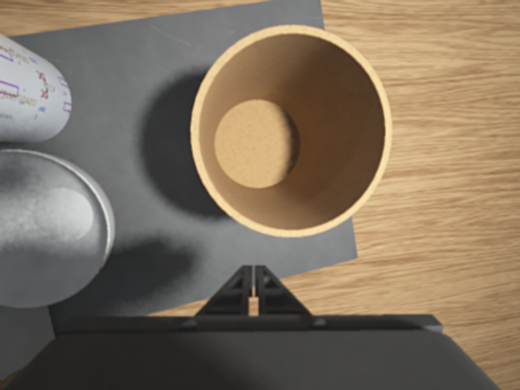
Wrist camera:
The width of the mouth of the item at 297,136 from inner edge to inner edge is 10.6 centimetres.
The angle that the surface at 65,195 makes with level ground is 0°.
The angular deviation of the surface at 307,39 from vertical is 1°.
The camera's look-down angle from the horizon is 78°.
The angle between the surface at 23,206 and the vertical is 52°.
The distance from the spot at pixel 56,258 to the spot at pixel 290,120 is 26.8 centimetres.
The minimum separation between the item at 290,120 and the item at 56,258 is 8.7 centimetres.
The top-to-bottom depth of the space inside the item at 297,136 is 14.0 centimetres.
